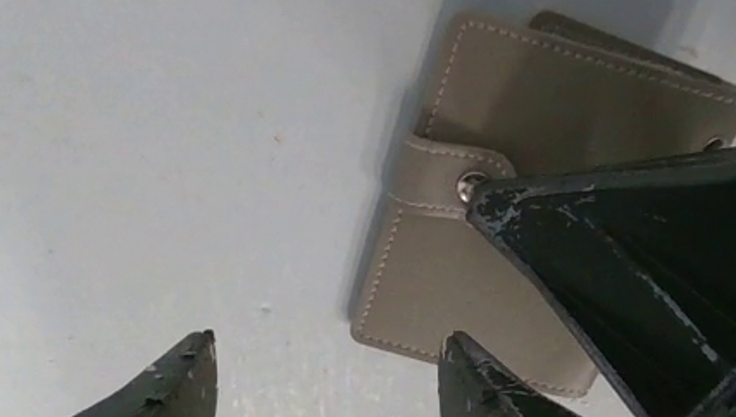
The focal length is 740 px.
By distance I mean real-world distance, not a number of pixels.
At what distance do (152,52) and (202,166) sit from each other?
3.3cm

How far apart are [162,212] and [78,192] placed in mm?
23

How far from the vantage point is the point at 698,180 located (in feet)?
0.534

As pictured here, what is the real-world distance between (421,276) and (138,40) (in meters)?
0.110

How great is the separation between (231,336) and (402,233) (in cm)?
6.2

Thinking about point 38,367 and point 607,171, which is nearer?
point 607,171

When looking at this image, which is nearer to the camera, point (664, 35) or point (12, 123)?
point (12, 123)

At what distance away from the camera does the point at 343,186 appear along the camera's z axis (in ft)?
0.708

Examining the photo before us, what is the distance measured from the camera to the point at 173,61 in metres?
0.187

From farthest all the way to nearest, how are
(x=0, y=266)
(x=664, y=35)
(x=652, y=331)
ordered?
(x=664, y=35) → (x=0, y=266) → (x=652, y=331)

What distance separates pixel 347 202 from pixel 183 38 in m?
0.065

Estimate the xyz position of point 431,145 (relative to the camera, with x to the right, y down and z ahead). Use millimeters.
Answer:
(18, -18, 214)

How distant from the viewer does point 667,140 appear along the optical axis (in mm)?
229

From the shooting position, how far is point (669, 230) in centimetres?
17.2

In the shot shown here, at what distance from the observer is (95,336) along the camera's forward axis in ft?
0.702

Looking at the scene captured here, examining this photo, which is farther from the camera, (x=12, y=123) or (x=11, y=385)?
(x=11, y=385)

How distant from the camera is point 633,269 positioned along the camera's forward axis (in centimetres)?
18.0

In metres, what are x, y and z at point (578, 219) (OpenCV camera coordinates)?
(0.053, 0.003, 0.193)

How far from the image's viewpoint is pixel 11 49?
17.5 centimetres

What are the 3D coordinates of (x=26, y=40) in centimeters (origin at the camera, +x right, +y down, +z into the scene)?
(-8.2, -4.0, 17.5)

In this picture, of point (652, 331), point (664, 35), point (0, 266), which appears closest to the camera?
point (652, 331)

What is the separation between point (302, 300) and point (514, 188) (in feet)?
0.237

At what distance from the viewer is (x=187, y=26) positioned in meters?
0.185
